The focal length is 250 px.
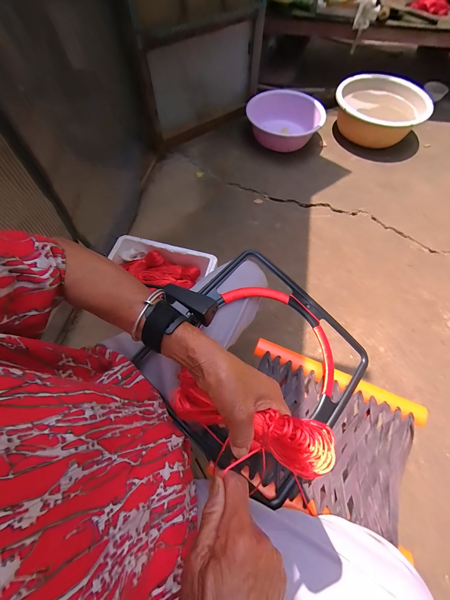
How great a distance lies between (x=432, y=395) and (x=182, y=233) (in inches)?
43.06

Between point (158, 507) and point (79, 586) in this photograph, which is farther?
point (158, 507)

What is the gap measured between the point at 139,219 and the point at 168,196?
185 mm

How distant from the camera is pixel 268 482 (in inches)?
15.89

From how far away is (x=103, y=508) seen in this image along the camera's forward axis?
221mm

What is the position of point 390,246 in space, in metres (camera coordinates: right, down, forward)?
(0.664, -0.213, 0.997)

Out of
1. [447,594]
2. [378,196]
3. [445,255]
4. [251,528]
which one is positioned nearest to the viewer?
[251,528]

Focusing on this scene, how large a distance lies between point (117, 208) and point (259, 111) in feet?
2.83

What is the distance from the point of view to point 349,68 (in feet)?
4.52

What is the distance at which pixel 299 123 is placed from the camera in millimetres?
1305

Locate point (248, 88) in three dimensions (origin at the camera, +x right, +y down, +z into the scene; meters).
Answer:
(0.114, -1.039, 1.218)

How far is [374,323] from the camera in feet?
2.79

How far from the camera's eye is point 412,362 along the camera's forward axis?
2.670 ft

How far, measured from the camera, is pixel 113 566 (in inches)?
8.13

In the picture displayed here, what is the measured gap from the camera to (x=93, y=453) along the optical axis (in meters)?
0.22

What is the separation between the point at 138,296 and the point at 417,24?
196.6cm

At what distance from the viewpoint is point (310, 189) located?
1.12 metres

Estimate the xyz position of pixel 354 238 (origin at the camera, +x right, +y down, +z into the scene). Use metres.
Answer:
(0.528, -0.248, 1.010)

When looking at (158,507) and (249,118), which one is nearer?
(158,507)

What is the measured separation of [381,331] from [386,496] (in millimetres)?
543

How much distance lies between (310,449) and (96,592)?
0.19 meters

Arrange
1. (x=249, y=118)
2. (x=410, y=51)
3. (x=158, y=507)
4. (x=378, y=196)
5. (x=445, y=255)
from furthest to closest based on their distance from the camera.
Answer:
(x=410, y=51) → (x=249, y=118) → (x=378, y=196) → (x=445, y=255) → (x=158, y=507)

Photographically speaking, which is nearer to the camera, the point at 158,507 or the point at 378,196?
the point at 158,507
